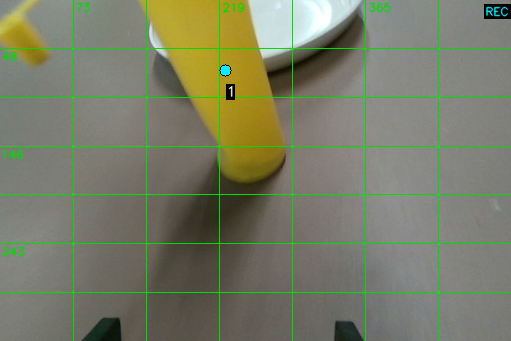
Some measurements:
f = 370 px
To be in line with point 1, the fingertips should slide 0.2 cm to the left.
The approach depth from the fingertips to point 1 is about 0.7 cm.
